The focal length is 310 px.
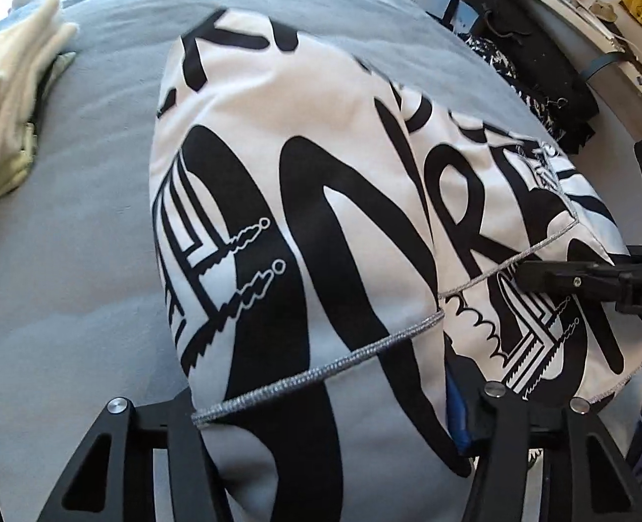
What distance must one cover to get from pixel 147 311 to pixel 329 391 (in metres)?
0.164

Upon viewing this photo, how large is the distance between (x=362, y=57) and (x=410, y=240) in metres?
0.437

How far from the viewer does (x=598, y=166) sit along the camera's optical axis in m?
0.648

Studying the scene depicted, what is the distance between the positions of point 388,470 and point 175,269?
0.265ft

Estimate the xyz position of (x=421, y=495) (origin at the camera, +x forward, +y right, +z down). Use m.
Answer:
(0.062, 0.026, 0.066)

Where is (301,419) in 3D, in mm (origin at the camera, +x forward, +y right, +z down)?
(65, -5, 37)

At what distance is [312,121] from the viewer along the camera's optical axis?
9.6cm

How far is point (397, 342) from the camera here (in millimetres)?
76

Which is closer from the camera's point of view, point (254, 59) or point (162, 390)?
point (254, 59)

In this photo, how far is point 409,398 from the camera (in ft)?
0.236

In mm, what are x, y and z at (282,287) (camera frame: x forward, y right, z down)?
(74, -9, 7)

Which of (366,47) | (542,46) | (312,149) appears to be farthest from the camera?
(542,46)

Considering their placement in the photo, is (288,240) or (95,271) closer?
(288,240)

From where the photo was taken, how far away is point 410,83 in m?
0.387

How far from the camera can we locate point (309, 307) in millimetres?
74

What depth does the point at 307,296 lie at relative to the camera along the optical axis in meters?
0.074

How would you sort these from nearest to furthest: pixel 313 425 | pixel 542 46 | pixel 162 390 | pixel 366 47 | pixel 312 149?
pixel 313 425, pixel 312 149, pixel 162 390, pixel 366 47, pixel 542 46

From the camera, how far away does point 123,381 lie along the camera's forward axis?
0.157 metres

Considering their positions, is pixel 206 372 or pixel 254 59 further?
pixel 254 59

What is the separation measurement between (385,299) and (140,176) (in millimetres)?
245

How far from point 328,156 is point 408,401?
0.248 feet

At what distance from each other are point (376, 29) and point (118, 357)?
628mm

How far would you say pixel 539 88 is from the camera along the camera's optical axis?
0.554 metres
